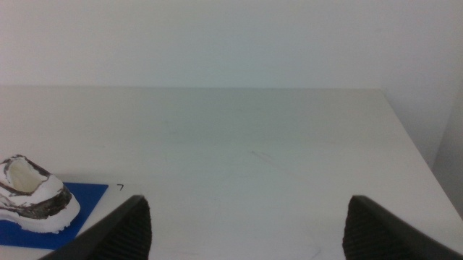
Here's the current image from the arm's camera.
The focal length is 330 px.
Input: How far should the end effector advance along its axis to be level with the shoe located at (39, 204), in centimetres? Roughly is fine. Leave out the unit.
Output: 19
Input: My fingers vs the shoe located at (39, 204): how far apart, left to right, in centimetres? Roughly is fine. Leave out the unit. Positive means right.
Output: -20
